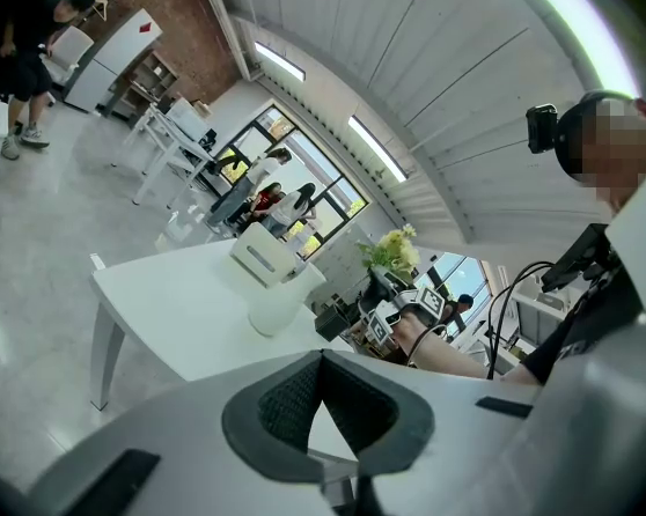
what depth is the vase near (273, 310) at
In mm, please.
381mm

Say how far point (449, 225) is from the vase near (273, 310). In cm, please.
347.1cm

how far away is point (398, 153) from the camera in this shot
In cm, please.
246.6cm

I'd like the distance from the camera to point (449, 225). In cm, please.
276.8cm

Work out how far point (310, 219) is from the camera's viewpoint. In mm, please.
3388mm

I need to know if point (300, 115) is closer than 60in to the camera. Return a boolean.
False

